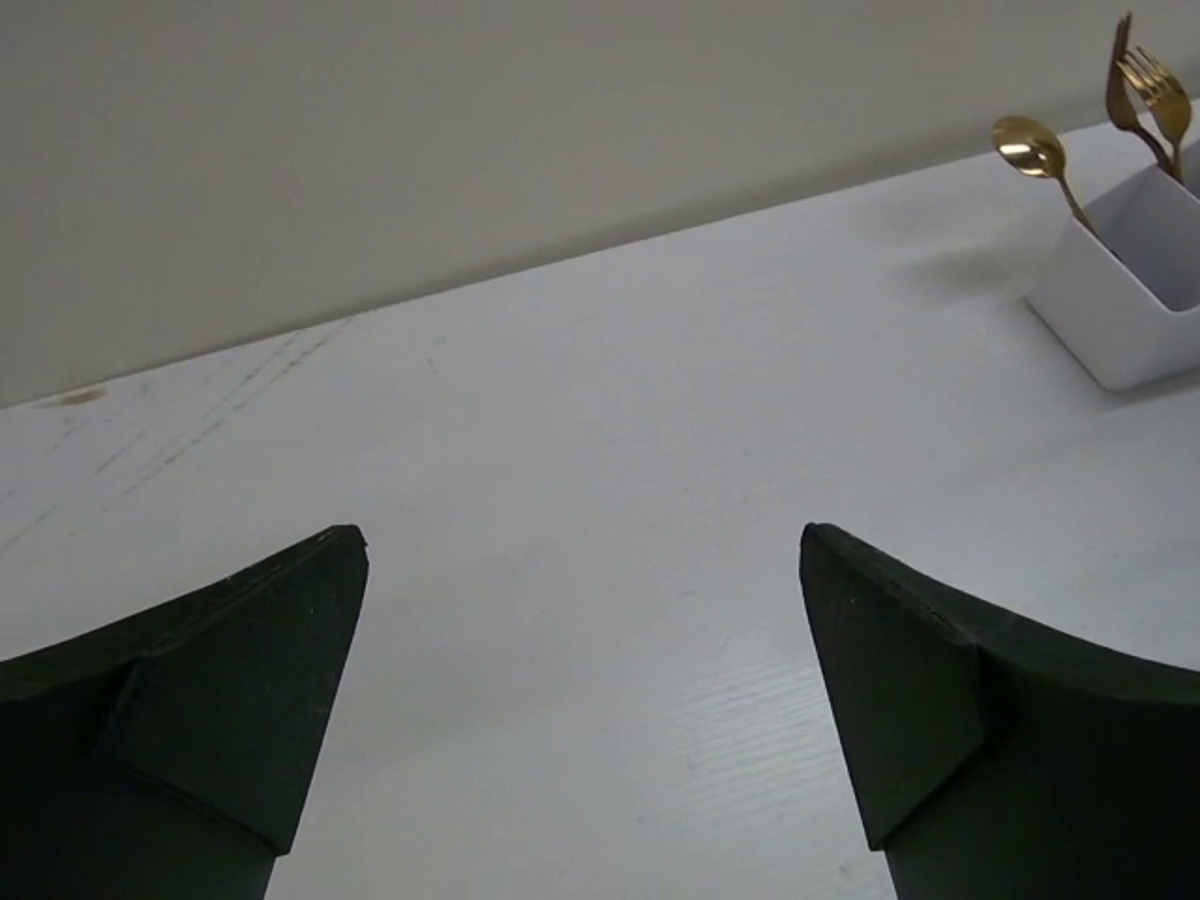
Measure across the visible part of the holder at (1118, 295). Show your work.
True size ~ 12.2 cm
Opposite edges: (1113, 188), (1113, 390)
Size in pixels = 390 - 188 = 202 px
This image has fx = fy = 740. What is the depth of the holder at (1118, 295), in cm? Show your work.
Depth = focal length * true size / size in pixels = 740 * 12.2 / 202 = 44.7 cm
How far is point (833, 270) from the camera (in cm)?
52.2
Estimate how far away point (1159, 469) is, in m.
0.422
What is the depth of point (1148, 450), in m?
0.430
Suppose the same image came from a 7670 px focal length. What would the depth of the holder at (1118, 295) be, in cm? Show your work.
Depth = focal length * true size / size in pixels = 7670 * 12.2 / 202 = 463.2 cm
